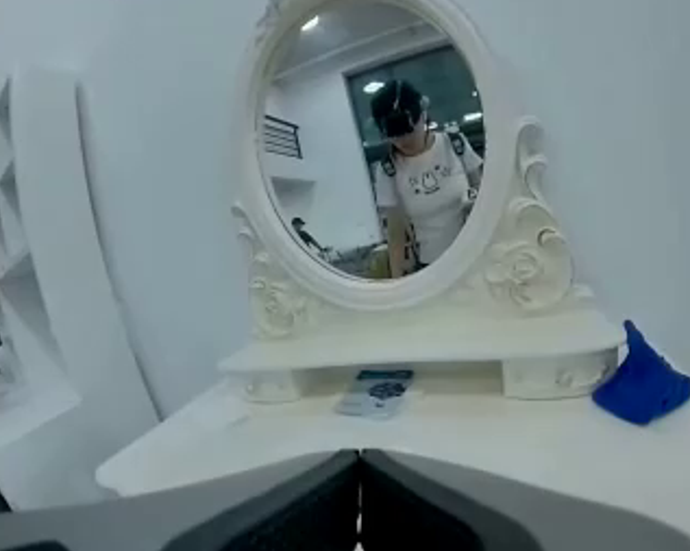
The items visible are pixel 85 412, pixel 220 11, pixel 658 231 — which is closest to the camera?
pixel 658 231

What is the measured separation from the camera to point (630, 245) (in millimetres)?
443

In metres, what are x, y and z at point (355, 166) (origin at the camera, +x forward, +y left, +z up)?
(0.620, -0.020, 0.210)

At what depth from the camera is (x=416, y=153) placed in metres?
0.570

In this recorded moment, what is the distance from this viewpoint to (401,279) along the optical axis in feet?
2.006

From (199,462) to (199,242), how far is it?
53.9cm

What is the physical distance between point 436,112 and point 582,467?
575 millimetres

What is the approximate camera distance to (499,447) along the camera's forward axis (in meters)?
0.371

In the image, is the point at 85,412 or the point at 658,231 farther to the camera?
the point at 85,412

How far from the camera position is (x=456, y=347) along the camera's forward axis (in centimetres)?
49.2

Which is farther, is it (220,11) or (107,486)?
(220,11)

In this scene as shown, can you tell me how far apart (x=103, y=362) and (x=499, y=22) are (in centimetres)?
138.8

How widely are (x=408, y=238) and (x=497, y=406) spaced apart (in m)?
0.330

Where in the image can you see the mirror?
[368,147]

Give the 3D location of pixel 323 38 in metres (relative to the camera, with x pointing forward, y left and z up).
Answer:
(0.573, 0.046, 0.469)

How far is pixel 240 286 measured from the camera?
2.594ft

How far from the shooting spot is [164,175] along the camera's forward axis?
2.718ft

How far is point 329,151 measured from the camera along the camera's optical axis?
0.633m
